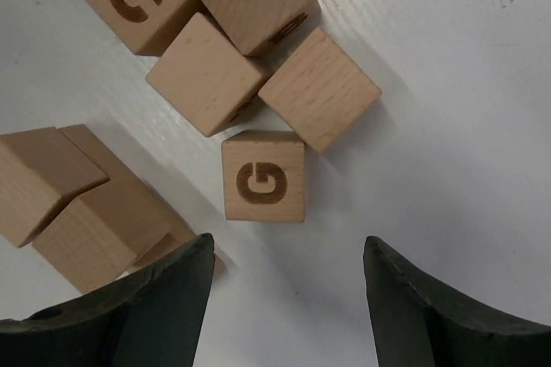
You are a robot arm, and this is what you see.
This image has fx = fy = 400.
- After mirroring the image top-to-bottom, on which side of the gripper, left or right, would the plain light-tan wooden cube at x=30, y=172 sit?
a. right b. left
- b
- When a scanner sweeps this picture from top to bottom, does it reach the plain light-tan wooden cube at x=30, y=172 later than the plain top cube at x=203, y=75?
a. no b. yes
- b
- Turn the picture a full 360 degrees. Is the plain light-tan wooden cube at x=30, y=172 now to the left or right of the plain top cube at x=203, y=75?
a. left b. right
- a
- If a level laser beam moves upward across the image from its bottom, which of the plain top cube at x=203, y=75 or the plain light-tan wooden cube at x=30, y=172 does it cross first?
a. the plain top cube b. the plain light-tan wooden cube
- b
